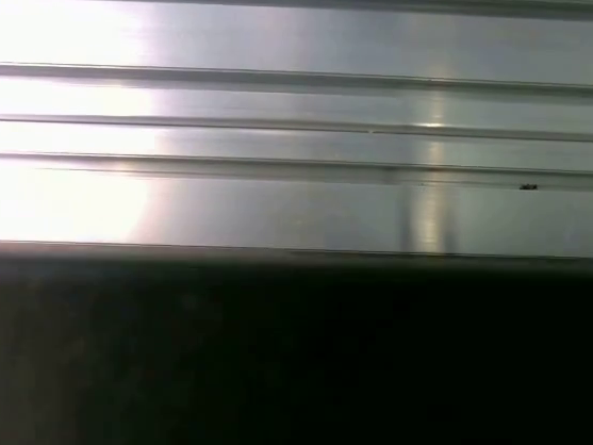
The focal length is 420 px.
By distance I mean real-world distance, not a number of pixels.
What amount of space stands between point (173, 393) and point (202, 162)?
0.108 meters

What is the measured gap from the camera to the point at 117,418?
0.121 meters

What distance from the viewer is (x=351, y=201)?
7.61 inches

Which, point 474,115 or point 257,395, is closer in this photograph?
point 257,395

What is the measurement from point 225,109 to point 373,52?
73 mm

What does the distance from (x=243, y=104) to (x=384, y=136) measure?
0.220ft

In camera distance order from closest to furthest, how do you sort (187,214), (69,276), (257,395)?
(257,395), (69,276), (187,214)

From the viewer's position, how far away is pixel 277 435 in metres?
0.118

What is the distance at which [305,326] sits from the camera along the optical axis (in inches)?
4.82

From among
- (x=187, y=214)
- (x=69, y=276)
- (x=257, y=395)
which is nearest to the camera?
(x=257, y=395)

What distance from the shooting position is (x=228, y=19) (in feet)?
0.639

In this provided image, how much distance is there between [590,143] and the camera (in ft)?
0.666

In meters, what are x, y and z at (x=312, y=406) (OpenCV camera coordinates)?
(0.005, 0.053, 0.119)

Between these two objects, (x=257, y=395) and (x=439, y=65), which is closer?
(x=257, y=395)

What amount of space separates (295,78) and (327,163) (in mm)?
42

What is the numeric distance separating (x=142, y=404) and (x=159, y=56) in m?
0.149

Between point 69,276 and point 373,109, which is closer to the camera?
point 69,276

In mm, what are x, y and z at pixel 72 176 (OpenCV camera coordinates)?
(-102, -21, 191)

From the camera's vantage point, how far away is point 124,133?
0.637 ft

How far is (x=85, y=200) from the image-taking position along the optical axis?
0.189 metres

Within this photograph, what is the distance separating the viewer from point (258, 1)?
0.641 feet

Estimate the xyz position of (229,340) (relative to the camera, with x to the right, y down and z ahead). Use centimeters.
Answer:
(-2.1, 3.6, 12.8)
